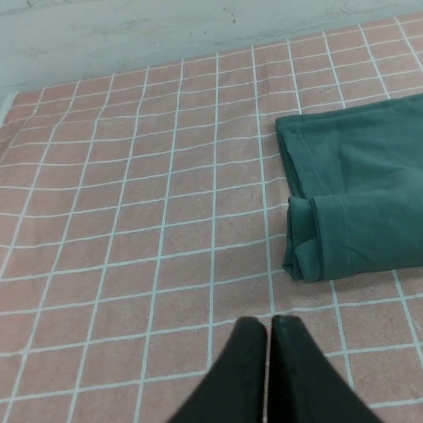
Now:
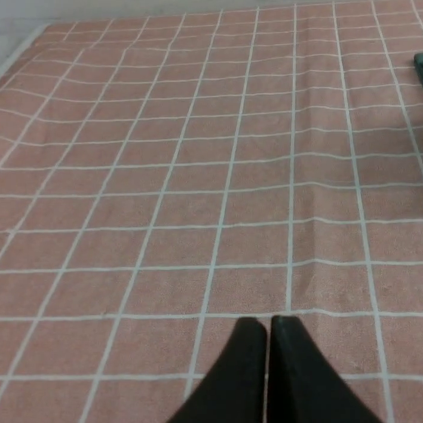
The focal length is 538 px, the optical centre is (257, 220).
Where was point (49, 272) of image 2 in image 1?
[65, 393]
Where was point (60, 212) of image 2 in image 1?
[64, 325]
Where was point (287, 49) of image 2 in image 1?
[250, 105]
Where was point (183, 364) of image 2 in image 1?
out of view
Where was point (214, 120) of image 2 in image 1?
[191, 200]
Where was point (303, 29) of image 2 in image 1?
[263, 78]
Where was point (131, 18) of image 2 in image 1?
[96, 78]
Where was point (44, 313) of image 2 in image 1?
out of view
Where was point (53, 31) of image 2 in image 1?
[23, 103]
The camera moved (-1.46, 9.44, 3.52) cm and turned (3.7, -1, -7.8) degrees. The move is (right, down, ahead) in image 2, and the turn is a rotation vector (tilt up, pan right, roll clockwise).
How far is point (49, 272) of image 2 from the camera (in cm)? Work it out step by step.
Match in image 1: (65, 393)
Lens distortion: small
With the camera's turn undone = (65, 393) rotated by (-3.7, 1, 7.8) degrees = (47, 403)
Parallax in y = 403 - 272 = 131 px
Pixels from centre = 403 - 220 = 183 px
Depth = (focal length · move down - pixels from centre · move ahead) / parallax = (538 · 9.44 - 183 · 3.52) / 131 = (5078.72 - 644.16) / 131 = 4434.56 / 131 = 33.9 cm
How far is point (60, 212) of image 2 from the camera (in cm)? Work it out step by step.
Match in image 1: (64, 325)
Lens distortion: small
With the camera's turn undone = (64, 325) rotated by (-3.7, 1, 7.8) degrees = (57, 334)
Parallax in y = 334 - 212 = 122 px
Pixels from centre = 334 - 220 = 114 px
Depth = (focal length · move down - pixels from centre · move ahead) / parallax = (538 · 9.44 - 114 · 3.52) / 122 = (5078.72 - 401.28) / 122 = 4677.44 / 122 = 38.3 cm
